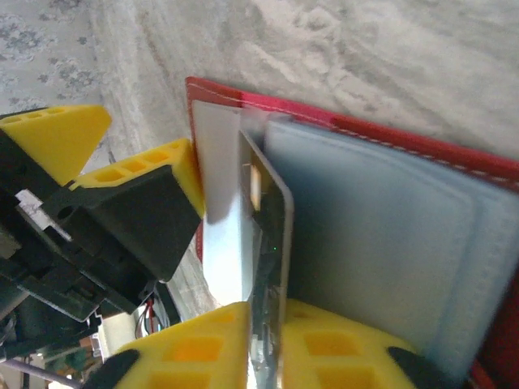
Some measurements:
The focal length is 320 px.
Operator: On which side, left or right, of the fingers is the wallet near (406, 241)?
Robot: right
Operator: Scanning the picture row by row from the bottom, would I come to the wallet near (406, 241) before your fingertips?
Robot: no
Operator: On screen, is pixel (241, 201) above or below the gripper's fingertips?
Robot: above
